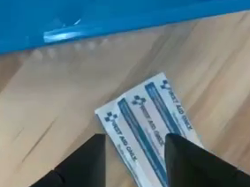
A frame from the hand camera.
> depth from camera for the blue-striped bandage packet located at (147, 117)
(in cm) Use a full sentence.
Seen from the camera, the blue-striped bandage packet located at (147, 117) lies at a depth of 14.3 centimeters.
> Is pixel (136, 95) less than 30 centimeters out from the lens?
yep
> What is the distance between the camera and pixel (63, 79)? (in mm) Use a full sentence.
The range from the camera to pixel (63, 79) is 141 millimeters.
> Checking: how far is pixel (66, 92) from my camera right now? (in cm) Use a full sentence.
The distance between the lens and pixel (66, 92) is 14.1 centimeters.
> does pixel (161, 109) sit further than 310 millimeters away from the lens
nope
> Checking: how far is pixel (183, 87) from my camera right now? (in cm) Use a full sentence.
The estimated depth of pixel (183, 87) from the camera is 14.4 centimeters.
